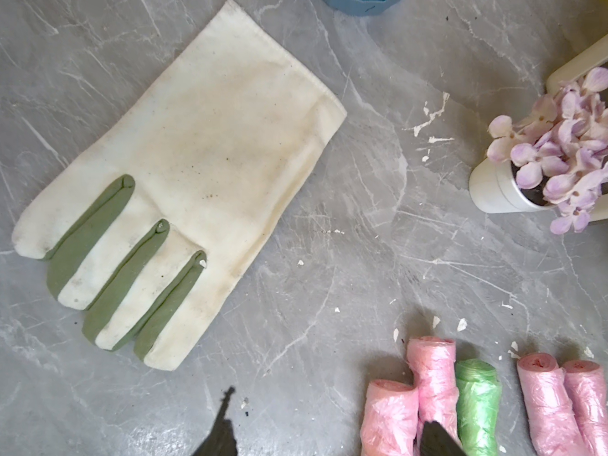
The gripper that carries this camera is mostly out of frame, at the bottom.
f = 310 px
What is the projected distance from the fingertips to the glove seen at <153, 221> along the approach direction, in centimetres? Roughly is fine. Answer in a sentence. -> Looking down the gripper's axis, the fingertips are behind the glove seen at <153, 221> by 15 cm.
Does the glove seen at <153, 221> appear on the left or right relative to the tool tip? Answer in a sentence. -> From the hand's current position, the glove seen at <153, 221> is to the left.
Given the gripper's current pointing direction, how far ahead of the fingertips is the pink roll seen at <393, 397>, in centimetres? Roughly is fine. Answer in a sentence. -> The axial distance from the jaws to the pink roll seen at <393, 397> is 11 cm.
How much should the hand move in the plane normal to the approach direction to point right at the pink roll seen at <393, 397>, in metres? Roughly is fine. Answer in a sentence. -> The alignment correction needed for the pink roll seen at <393, 397> in the tool frame is 0.05 m right and 0.11 m down.
